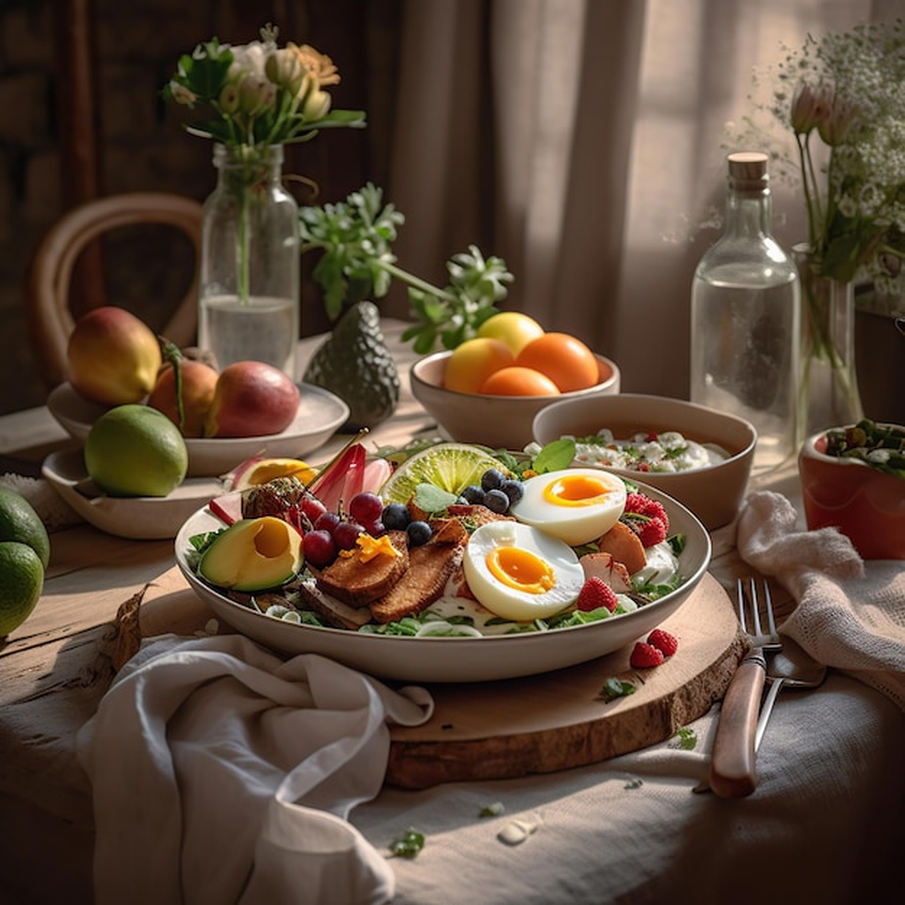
the clear glass vase at (250, 260) distance from lens = 141 centimetres.
farther one between the silver fork at (745, 697) and the glass bottle with cork at (749, 317) = The glass bottle with cork.
nearest pick (the white plate at (461, 649), the bowl of cottage cheese at (661, 448)) = The white plate.
the plate of food at (453, 570) distance to camera = 102 centimetres.
